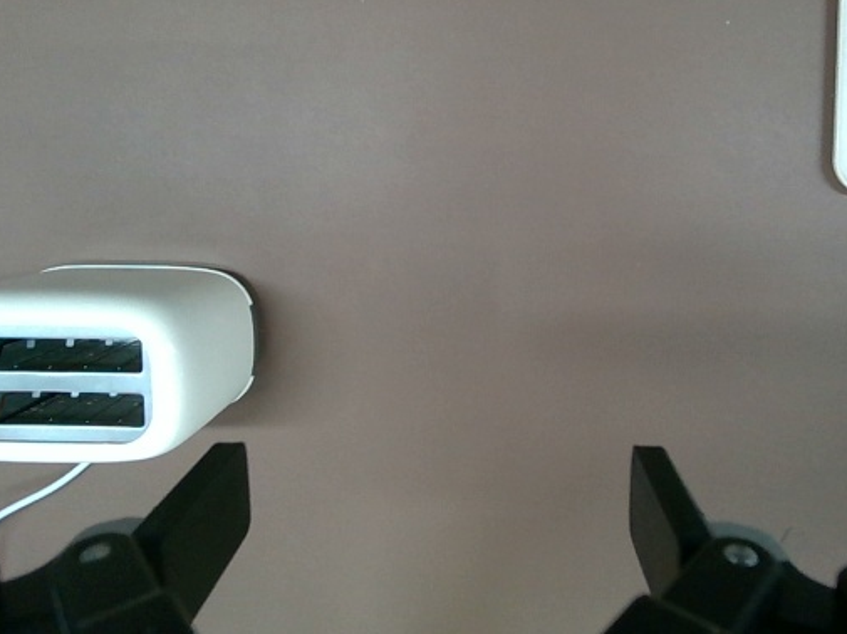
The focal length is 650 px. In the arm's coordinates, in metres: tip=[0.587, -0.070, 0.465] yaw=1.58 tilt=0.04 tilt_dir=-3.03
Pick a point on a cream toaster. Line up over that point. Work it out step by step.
Cream toaster: pixel (89, 366)
Where the gripper would land: (472, 280)
Offset right in the image ~ -0.296 m
Offset up in the image ~ -0.048 m
Image right, in the arm's axes = (cos(yaw), sin(yaw)) = (cos(1.58), sin(1.58)) = (-0.009, 1.000)
Image up, in the arm's axes = (-sin(yaw), cos(yaw)) = (-1.000, -0.009)
Move = offset right * image right + offset up * image up = -0.296 * (-0.009, 1.000) + (-0.048) * (-1.000, -0.009) = (0.051, -0.296) m
New position = tip + move = (0.587, -0.070) + (0.051, -0.296) = (0.638, -0.366) m
Length of the move = sqrt(0.051**2 + (-0.296)**2) = 0.300 m
Lined up to begin with (within 0.02 m)? 0.300 >= 0.02, so no
